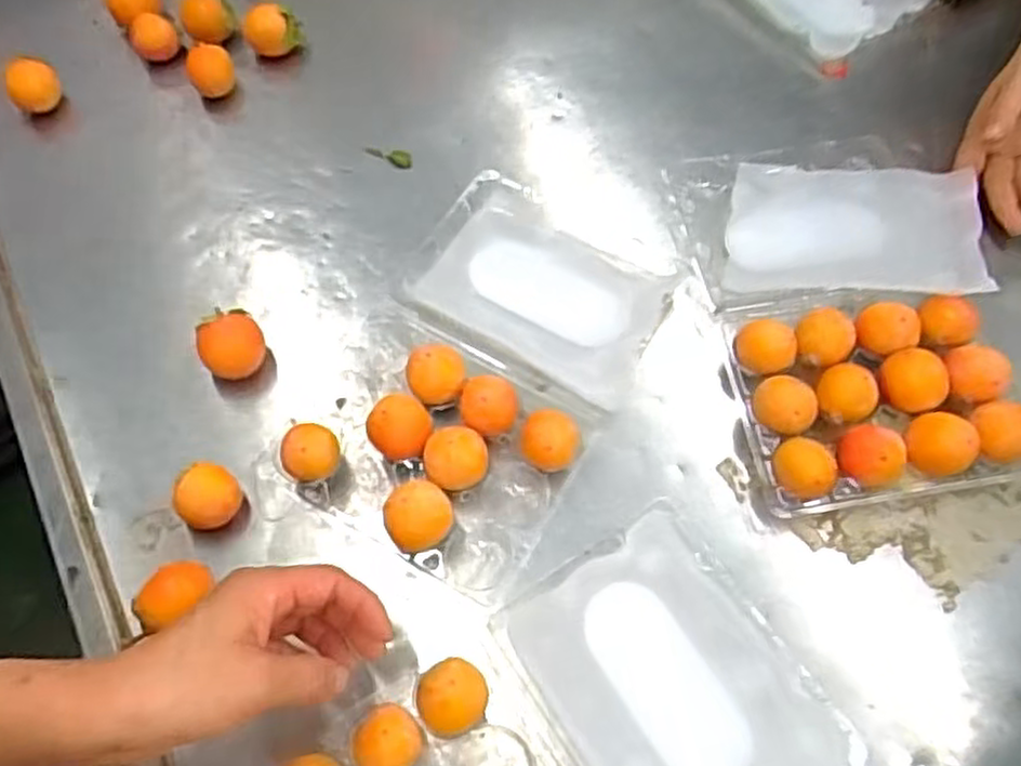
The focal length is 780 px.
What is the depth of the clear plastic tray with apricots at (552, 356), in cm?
56.2
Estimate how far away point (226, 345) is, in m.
0.554
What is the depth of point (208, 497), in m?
0.508
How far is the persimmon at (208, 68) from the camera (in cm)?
69.4
